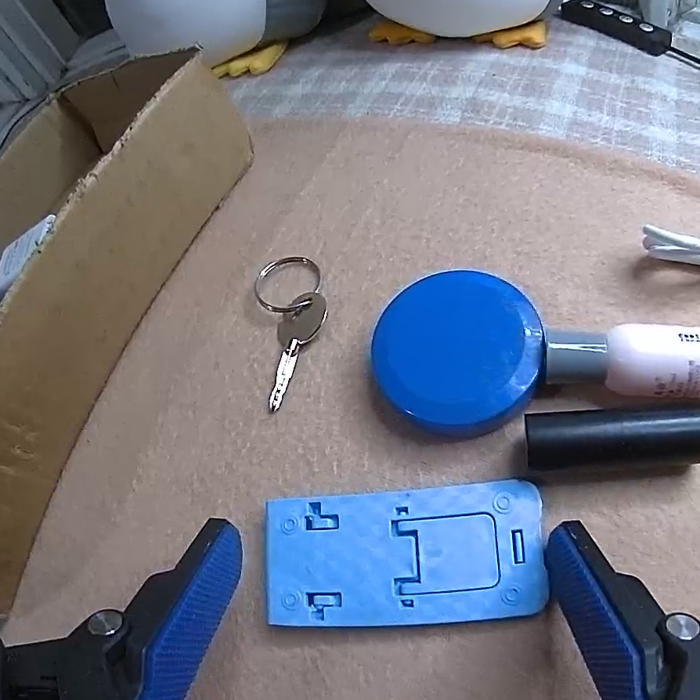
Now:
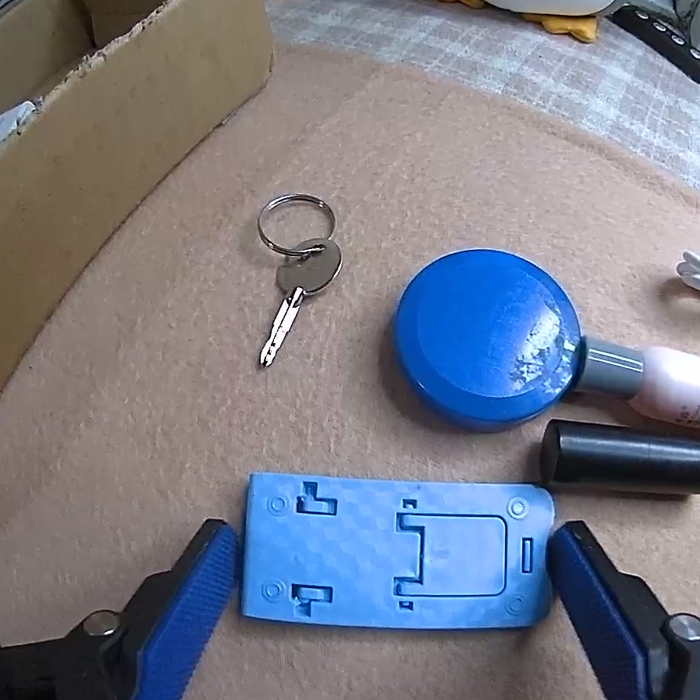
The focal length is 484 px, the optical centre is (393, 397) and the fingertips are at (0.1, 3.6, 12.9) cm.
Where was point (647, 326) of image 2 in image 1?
[621, 308]
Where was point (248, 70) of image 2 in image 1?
[227, 156]
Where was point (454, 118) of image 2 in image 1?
[416, 156]
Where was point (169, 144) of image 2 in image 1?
[172, 235]
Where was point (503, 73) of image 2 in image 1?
[459, 100]
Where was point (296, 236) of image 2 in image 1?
[289, 294]
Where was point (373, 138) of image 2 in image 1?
[346, 193]
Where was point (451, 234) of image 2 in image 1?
[421, 264]
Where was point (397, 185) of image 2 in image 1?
[370, 230]
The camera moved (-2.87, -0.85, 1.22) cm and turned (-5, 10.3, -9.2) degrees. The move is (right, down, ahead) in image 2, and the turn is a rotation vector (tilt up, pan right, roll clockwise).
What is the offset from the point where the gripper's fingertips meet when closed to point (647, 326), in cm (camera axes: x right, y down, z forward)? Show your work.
In image 1: (621, 308)
Lens distortion: large, but it mostly cancels out here
Corrected for the turn = (621, 308) rotated by (5, -10.3, 9.2) degrees = (539, 300)
Parallax in x = 539 - 647 = -108 px
Pixels from centre = 539 - 393 = 146 px
Depth = (focal length × move right - pixels from centre × move ahead) / parallax = (484 × (-2.87) - 146 × 1.22) / (-108) = (-1389.08 - 178.12) / (-108) = -1567.2 / (-108) = 14.5 cm
Right of the camera ≈ 8.5 cm
Down from the camera ≈ -2.4 cm
From the fingertips = (right, down, depth) - fingertips = (8.5, -2.4, 14.5) - (0.1, 3.6, 12.9) = (8.4, -6.0, 1.6) cm
Between the fingers? no
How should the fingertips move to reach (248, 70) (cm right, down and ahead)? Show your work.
In image 1: (227, 156)
Lens distortion: too large to triangulate
Estimated depth ≈ 15.2 cm
Right of the camera ≈ -5.7 cm
Down from the camera ≈ -12.8 cm
From the fingertips = (right, down, depth) - fingertips = (-5.7, -12.8, 15.2) - (0.1, 3.6, 12.9) = (-5.8, -16.4, 2.3) cm
Between the fingers? no
